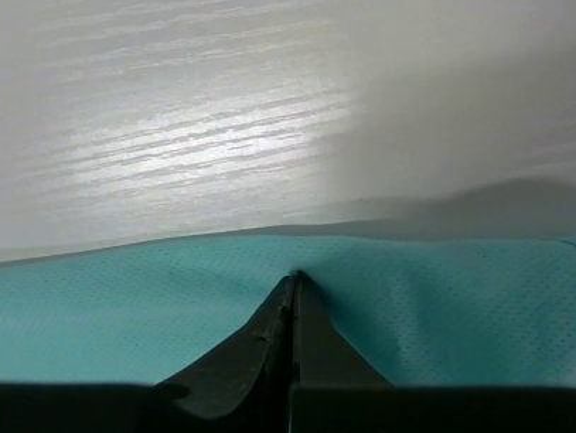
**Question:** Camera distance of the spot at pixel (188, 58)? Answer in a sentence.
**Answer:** The depth of the spot at pixel (188, 58) is 14.2 centimetres.

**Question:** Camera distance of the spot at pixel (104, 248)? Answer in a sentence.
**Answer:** The depth of the spot at pixel (104, 248) is 16.3 centimetres.

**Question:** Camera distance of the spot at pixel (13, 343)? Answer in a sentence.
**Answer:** The depth of the spot at pixel (13, 343) is 17.6 centimetres.

